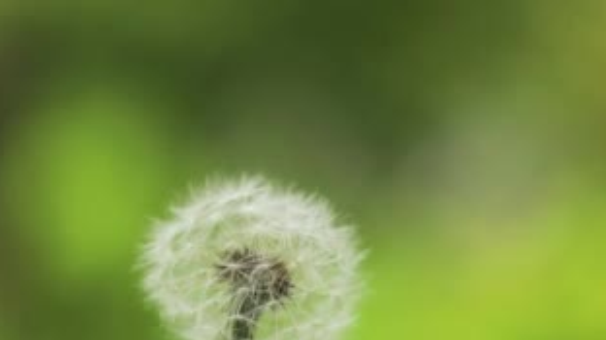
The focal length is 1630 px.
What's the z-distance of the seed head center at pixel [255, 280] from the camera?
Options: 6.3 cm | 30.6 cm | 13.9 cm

30.6 cm

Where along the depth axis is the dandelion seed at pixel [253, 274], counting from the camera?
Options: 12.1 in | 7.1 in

12.1 in

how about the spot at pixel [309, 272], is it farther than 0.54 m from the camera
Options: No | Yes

No

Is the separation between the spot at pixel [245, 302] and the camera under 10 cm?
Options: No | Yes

No

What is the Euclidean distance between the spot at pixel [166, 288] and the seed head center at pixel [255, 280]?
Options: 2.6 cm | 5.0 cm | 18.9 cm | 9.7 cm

2.6 cm

